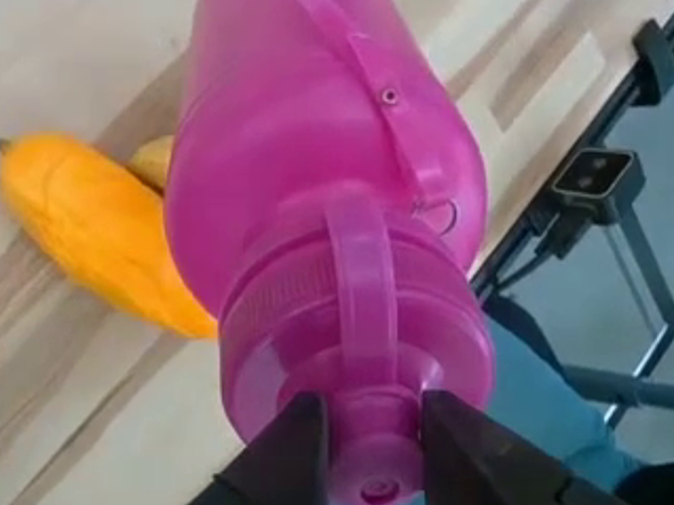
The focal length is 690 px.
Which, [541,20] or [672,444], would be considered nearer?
[541,20]

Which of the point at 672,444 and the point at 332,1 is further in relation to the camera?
the point at 672,444

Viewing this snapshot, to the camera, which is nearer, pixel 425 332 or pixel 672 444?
pixel 425 332

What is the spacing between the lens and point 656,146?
6.549 feet

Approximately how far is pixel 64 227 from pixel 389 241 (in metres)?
0.191

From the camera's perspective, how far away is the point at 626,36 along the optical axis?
52.5 centimetres

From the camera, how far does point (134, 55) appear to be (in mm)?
325

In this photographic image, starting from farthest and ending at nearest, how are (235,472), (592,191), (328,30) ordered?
(592,191) > (328,30) > (235,472)

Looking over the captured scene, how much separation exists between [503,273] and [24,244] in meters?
0.314

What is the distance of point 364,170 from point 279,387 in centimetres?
4.8

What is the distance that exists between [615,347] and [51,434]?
1.958 m

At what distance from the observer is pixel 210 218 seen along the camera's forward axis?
0.140m

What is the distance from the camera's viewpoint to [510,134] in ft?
1.545

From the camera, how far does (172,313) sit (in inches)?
11.62

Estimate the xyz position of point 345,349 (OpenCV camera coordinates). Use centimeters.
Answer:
(0.1, 1.5, 10.3)

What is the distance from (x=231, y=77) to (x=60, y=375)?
0.232 m

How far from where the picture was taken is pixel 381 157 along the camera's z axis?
0.445ft

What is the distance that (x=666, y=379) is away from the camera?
86.68 inches

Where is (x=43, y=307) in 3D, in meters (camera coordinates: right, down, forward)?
(-0.138, 0.026, 0.314)

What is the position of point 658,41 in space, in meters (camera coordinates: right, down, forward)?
(0.242, -0.159, 0.535)

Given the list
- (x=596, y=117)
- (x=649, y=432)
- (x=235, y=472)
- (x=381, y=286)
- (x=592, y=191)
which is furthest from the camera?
(x=649, y=432)

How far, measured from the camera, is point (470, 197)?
14.3 centimetres

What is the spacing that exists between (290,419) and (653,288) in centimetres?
222.3
